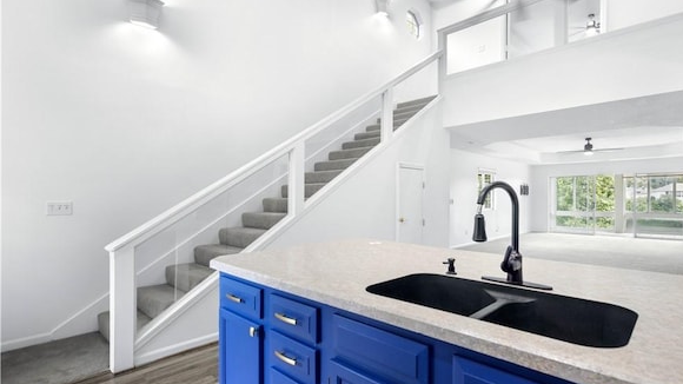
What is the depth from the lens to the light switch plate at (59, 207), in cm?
313.4
